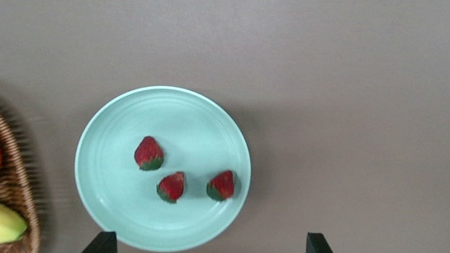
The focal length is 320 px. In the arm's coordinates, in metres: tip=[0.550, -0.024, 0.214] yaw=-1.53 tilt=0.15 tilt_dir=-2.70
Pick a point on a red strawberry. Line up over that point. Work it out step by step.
Red strawberry: at (149, 152)
Where the gripper would land: (213, 130)
Error right in the image ≈ -0.071 m
Error up in the image ≈ -0.017 m
Image right, in the arm's axes = (cos(yaw), sin(yaw)) = (cos(-1.53), sin(-1.53)) = (0.041, -0.999)
Image up, in the arm's axes = (-sin(yaw), cos(yaw)) = (0.999, 0.041)
Move = error right × image right + error up × image up = -0.071 × (0.041, -0.999) + (-0.017) × (0.999, 0.041) = (-0.020, 0.070) m
New position = tip + move = (0.550, -0.024) + (-0.020, 0.070) = (0.530, 0.046) m
Distance to move = √((-0.020)² + 0.070²) = 0.073 m
Lined up before the move (within 0.02 m)? 0.073 ≥ 0.02, so no
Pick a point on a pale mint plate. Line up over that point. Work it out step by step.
Pale mint plate: at (201, 141)
Where the gripper would land: (213, 130)
Error right in the image ≈ -0.014 m
Error up in the image ≈ -0.014 m
Image right, in the arm's axes = (cos(yaw), sin(yaw)) = (cos(-1.53), sin(-1.53)) = (0.041, -0.999)
Image up, in the arm's axes = (-sin(yaw), cos(yaw)) = (0.999, 0.041)
Move = error right × image right + error up × image up = -0.014 × (0.041, -0.999) + (-0.014) × (0.999, 0.041) = (-0.015, 0.013) m
New position = tip + move = (0.550, -0.024) + (-0.015, 0.013) = (0.535, -0.011) m
Distance to move = √((-0.015)² + 0.013²) = 0.01985 m
Lined up before the move (within 0.02 m)? 0.01985 < 0.02, so yes
